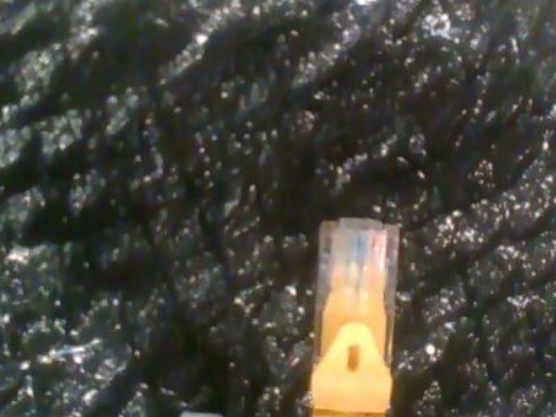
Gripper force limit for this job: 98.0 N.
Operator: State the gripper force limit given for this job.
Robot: 98.0 N
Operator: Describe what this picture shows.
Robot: A clear-tipped plug with a coloured boot points upward over a dark, shiny, crinkled surface.
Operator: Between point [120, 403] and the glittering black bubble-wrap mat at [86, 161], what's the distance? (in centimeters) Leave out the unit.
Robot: 4.1
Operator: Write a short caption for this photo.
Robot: A network cable connector against a glossy, rumpled background.
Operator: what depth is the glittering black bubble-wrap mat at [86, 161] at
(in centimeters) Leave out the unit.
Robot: 13.4
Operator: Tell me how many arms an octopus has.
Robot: An octopus has eight arms.
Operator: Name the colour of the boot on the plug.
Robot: The boot is yellow-orange.
